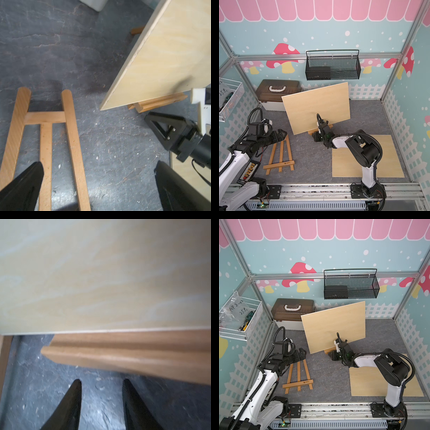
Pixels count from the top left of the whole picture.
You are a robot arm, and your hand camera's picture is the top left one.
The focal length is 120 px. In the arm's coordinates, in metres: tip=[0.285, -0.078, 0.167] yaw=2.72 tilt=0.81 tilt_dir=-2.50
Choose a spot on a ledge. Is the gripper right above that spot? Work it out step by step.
Ledge: pixel (158, 103)
Where the gripper would land: (62, 146)
Gap right in the picture ≈ 0.209 m
Gap up in the picture ≈ 0.087 m
Picture right, in the arm's axes = (cos(yaw), sin(yaw)) = (cos(2.72), sin(2.72)) = (-0.912, 0.409)
Picture up, in the arm's axes = (-sin(yaw), cos(yaw)) = (-0.409, -0.912)
Move = gap right · picture right + gap up · picture up = 0.209 · (-0.912, 0.409) + 0.087 · (-0.409, -0.912) = (-0.226, 0.006) m
Goal = tip + move = (0.285, -0.078) + (-0.226, 0.006) = (0.059, -0.072) m
Length of the move = √((-0.226)² + 0.006²) = 0.226 m
Lined up (within 0.02 m)? 0.226 ≥ 0.02, so no
